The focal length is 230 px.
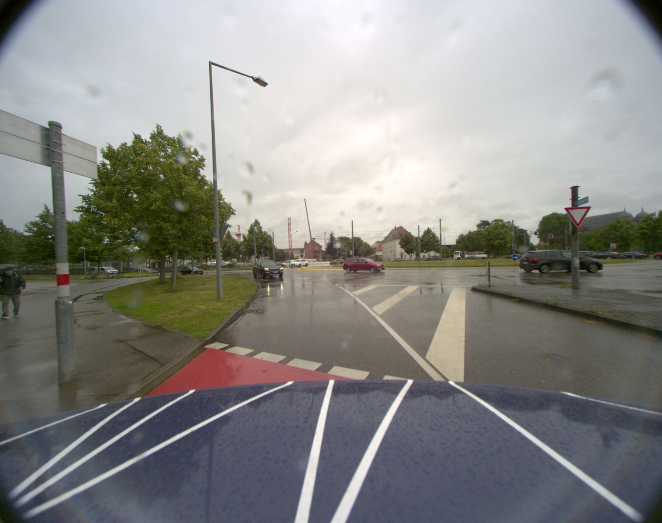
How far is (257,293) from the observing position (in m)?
12.6

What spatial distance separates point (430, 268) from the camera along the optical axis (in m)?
24.8

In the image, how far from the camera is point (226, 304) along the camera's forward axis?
29.4 feet

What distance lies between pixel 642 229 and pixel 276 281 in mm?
71536

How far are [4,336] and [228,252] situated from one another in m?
73.5

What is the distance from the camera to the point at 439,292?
10.1 meters

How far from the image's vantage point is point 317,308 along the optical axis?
809 centimetres

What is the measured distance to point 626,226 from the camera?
5596cm

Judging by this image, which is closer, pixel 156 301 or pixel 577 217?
pixel 577 217

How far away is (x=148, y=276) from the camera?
119 feet

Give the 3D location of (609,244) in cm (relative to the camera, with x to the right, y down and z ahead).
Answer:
(6060, -436, 5083)

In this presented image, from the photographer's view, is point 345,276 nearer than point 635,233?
Yes

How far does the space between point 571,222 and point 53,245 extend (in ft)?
219

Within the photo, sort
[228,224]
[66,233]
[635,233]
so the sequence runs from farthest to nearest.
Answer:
[635,233]
[66,233]
[228,224]

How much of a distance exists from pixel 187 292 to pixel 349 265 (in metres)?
14.2

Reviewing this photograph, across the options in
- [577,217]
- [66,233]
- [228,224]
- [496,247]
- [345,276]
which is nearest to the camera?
[577,217]

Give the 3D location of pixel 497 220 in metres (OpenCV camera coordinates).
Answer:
(55.31, -14.75, 77.71)

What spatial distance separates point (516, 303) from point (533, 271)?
11.6 m

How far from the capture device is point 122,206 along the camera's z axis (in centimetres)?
1214

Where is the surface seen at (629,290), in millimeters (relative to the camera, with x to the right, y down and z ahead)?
(11876, 1048, 9302)

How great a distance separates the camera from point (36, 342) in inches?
211

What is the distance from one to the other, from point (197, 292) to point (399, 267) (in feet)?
67.2

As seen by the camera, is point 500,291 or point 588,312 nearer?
point 588,312
